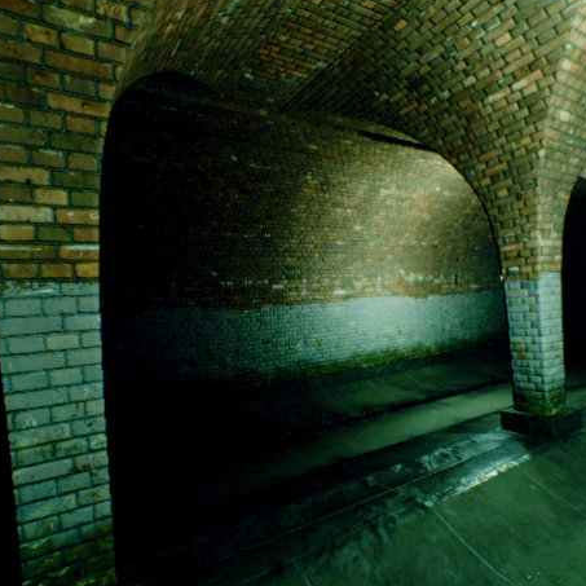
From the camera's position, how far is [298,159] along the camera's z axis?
7327 mm

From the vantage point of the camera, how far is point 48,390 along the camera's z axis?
2.11 m

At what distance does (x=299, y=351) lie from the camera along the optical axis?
880cm

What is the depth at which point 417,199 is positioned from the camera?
960 cm

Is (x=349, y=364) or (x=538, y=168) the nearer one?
(x=538, y=168)

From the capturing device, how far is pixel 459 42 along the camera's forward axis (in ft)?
13.6

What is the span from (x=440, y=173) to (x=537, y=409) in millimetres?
5430

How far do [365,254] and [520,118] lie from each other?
5.50 metres

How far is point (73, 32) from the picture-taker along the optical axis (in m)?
2.12

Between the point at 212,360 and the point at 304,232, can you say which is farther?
the point at 304,232

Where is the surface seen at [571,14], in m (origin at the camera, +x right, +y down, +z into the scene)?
(2.34, -2.32, 3.57)

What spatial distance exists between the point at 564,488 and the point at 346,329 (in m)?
6.03

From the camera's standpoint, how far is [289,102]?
5.57 metres

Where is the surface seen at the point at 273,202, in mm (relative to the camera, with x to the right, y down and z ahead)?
(-353, -1688, 7957)

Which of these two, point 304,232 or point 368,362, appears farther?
point 368,362

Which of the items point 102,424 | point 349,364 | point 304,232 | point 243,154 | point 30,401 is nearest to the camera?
point 30,401

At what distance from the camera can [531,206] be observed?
466cm

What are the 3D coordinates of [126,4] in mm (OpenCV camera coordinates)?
(-833, -1439, 2192)

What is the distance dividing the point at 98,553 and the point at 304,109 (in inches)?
210

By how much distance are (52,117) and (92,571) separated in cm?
235

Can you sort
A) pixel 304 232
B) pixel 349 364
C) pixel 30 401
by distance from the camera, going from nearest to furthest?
pixel 30 401, pixel 304 232, pixel 349 364

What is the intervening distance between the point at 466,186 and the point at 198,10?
26.5 feet

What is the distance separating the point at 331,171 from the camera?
788cm
